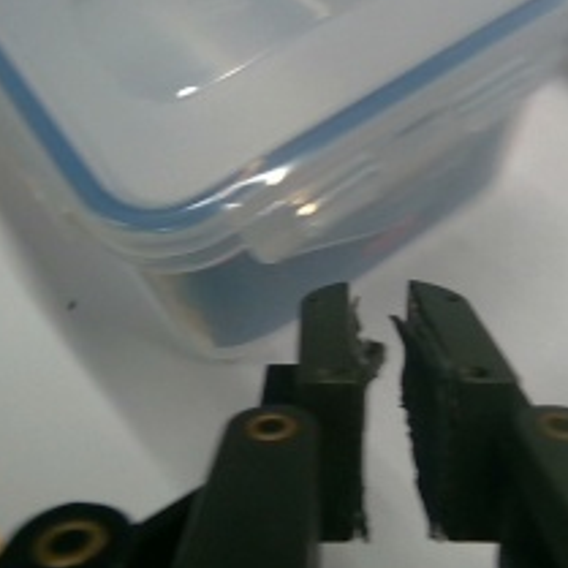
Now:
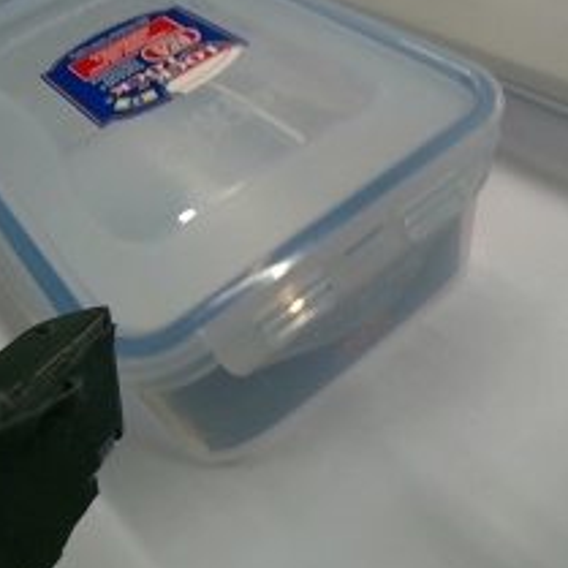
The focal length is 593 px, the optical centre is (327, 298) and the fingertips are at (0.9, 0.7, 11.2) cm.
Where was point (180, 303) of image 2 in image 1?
[201, 175]
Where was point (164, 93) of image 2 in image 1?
out of view
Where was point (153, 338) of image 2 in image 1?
[167, 211]
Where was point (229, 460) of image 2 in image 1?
[233, 358]
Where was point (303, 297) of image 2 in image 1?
[344, 182]
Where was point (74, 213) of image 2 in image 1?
[81, 64]
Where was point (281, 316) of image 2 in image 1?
[318, 201]
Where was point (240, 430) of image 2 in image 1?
[250, 327]
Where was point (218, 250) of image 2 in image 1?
[250, 118]
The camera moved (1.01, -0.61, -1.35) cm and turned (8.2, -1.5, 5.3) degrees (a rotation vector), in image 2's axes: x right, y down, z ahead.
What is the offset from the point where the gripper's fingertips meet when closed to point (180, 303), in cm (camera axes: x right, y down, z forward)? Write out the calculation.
In image 1: (201, 175)
Lens distortion: small
Corrected for the turn = (201, 175) rotated by (-8.2, 1.5, -5.3) degrees = (213, 273)
Shift in x = 213 - 180 = 33 px
Pixels from centre = 213 - 327 = -114 px
Depth = (focal length * move right - pixels from centre * move ahead) / shift = (593 * 1.01 - (-114) * (-1.35)) / 33 = (598.93 - 153.9) / 33 = 445.03 / 33 = 13.5 cm
Right of the camera = (x - centre x) * depth / focal length = (180 - 327) * 13.5 / 593 = -3.3 cm
Down from the camera = (y - centre y) * depth / focal length = (303 - 298) * 13.5 / 593 = 0.1 cm
From the fingertips = (right, down, depth) - fingertips = (-3.3, 0.1, 13.5) - (0.9, 0.7, 11.2) = (-4.2, -0.6, 2.3) cm
Between the fingers? no
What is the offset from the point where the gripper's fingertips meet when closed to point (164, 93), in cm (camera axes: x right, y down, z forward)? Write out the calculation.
In image 1: out of view, so can't triangulate
Depth by eye ~ 17.3 cm
Right of the camera = (x - centre x) * depth / focal length = (164 - 327) * 17.3 / 593 = -4.8 cm
Down from the camera = (y - centre y) * depth / focal length = (93 - 298) * 17.3 / 593 = -6.0 cm
From the fingertips = (right, down, depth) - fingertips = (-4.8, -6.0, 17.3) - (0.9, 0.7, 11.2) = (-5.7, -6.7, 6.1) cm
Between the fingers? no
